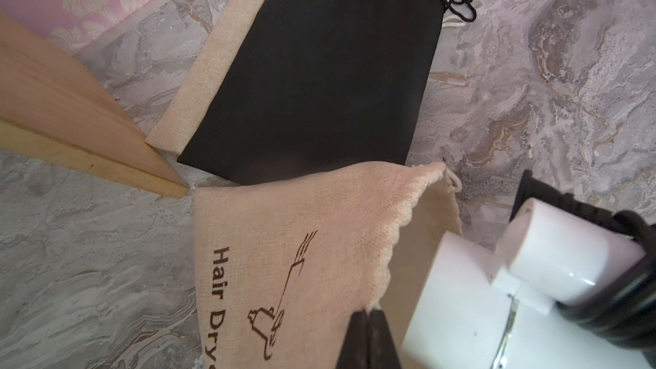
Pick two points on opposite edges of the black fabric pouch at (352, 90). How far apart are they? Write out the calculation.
Real size ≈ 19.9 cm
Endpoints: (235, 58), (418, 109)
Size in the image = √((418 - 235)² + (109 - 58)²) = 190 px
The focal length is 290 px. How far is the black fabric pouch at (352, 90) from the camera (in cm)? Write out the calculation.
Distance from the camera = focal length · real size / size in the image = 290 · 19.9 / 190 = 30.4 cm
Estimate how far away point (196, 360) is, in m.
0.242
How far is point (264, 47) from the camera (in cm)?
30.5
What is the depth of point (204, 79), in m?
0.310
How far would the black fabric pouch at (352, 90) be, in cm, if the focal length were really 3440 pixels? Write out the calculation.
Distance from the camera = focal length · real size / size in the image = 3440 · 19.9 / 190 = 360.3 cm
